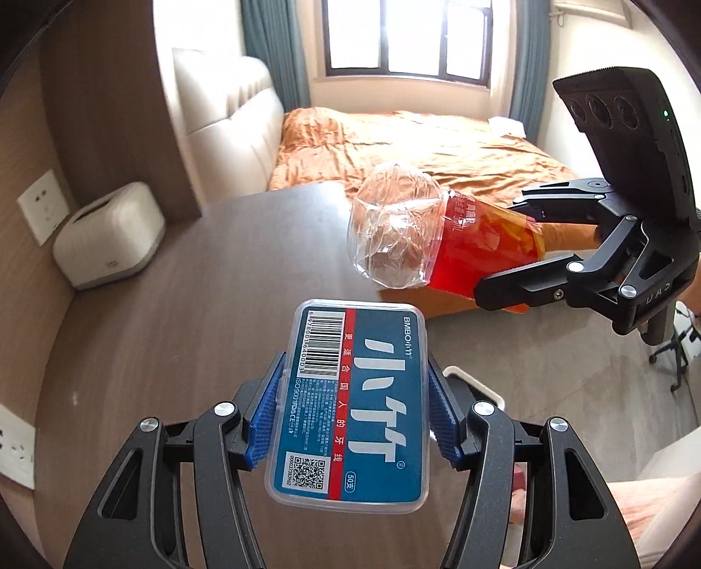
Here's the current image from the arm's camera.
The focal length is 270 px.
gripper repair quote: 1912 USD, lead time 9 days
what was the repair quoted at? 1912 USD
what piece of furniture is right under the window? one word Bed
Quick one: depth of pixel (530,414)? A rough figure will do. 808 mm
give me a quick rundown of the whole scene It's a bedroom seen from above a brown tabletop, with an orange-covered bed and teal curtains at the back. A black gripper in front holds a flat clear case with a blue label, and another gripper on the right holds a clear and red plastic item. A rounded off-white box sits on the left near a wall outlet.
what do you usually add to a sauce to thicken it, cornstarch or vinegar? Cornstarch
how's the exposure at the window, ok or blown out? Blown out, very bright
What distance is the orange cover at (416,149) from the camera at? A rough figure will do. 1188 mm
